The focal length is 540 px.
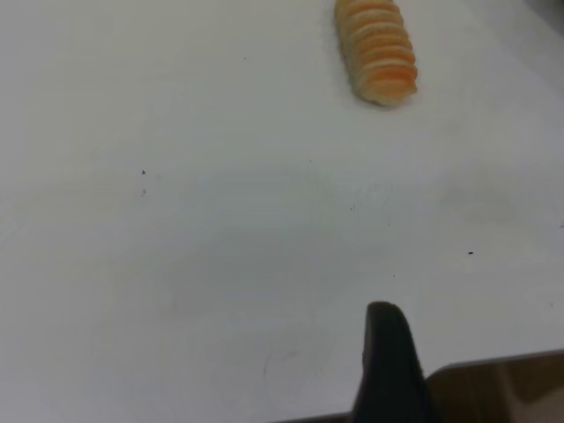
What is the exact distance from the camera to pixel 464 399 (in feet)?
1.341

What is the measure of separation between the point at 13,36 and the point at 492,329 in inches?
21.31

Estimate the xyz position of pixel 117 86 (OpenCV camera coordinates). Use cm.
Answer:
(-16.8, -13.0, 53.6)

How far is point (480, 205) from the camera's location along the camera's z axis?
480mm

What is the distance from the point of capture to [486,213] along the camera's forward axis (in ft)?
1.564

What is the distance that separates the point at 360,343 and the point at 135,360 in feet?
0.574

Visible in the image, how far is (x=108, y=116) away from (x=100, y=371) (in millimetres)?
241

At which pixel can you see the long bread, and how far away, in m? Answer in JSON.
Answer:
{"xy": [377, 48], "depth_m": 0.510}

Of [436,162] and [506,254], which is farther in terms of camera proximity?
[436,162]

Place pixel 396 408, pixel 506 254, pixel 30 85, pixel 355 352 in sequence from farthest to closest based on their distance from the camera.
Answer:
1. pixel 30 85
2. pixel 506 254
3. pixel 355 352
4. pixel 396 408

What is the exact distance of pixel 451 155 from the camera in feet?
1.652

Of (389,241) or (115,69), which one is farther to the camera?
(115,69)

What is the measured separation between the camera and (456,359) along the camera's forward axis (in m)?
0.420

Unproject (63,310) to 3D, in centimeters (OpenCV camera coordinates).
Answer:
(-17.9, 7.4, 43.5)

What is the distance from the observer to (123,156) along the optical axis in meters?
0.500

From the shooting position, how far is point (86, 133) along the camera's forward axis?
1.678ft

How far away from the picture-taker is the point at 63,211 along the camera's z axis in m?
0.475

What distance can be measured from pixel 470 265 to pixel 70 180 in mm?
357
